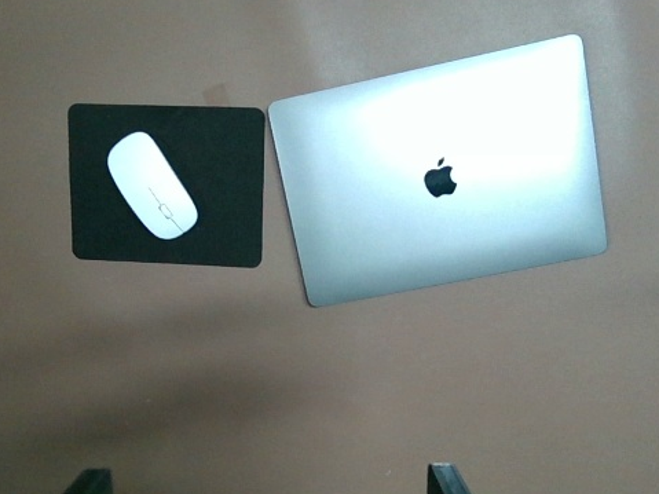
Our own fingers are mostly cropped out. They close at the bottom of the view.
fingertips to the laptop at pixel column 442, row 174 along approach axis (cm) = 37.4
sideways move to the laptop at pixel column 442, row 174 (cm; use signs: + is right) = 14.3
